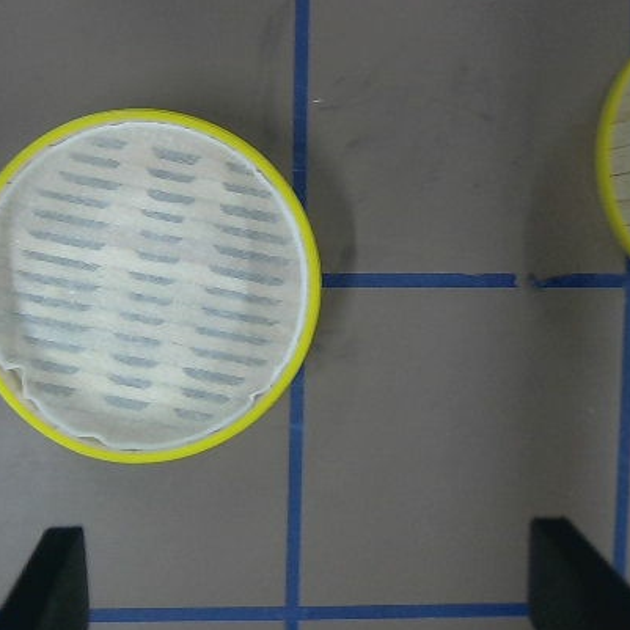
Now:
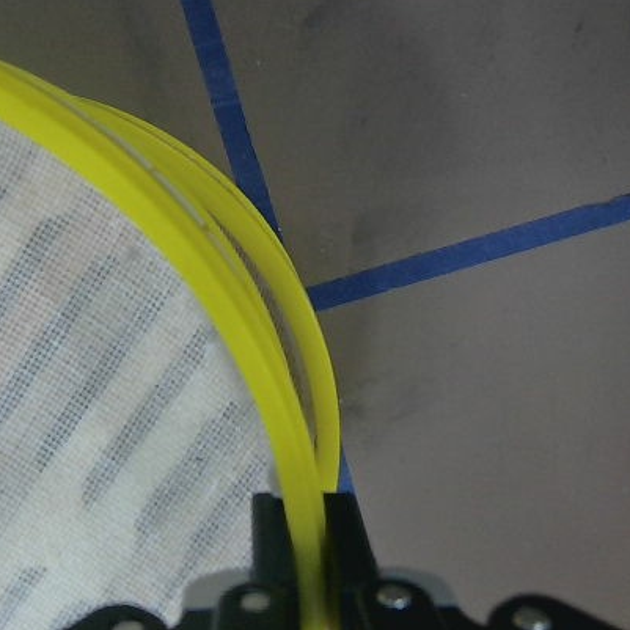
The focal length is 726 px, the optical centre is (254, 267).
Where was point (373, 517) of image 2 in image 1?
[310, 409]
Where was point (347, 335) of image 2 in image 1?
[325, 304]
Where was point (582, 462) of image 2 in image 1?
[427, 411]
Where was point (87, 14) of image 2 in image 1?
[246, 109]
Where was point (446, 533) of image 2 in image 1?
[347, 431]
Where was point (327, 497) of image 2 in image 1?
on the gripper
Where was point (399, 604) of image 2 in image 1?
on the gripper
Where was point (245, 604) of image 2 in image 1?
on the gripper
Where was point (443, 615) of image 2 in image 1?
on the gripper
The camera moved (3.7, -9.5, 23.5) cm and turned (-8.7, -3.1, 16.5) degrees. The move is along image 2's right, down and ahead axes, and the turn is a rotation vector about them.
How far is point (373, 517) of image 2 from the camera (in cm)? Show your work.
Same point in image 1: (310, 409)
Lens distortion: small
Without the rotation = (310, 409) rotated by (8.7, 3.1, -16.5) degrees = (370, 272)
Parallax in y = 272 - 517 = -245 px
Pixels from centre = 272 - 267 = 5 px
Depth = (focal length * move down - pixels from centre * move ahead) / parallax = (726 * (-9.5) - 5 * 23.5) / (-245) = (-6897 - 117.5) / (-245) = -7014.5 / (-245) = 28.6 cm
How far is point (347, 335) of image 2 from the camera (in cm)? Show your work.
Same point in image 1: (325, 304)
Lens distortion: small
Without the rotation = (325, 304) rotated by (8.7, 3.1, -16.5) degrees = (357, 167)
Parallax in y = 167 - 335 = -168 px
Pixels from centre = 167 - 267 = -100 px
Depth = (focal length * move down - pixels from centre * move ahead) / parallax = (726 * (-9.5) - (-100) * 23.5) / (-168) = (-6897 - (-2350)) / (-168) = -4547 / (-168) = 27.1 cm
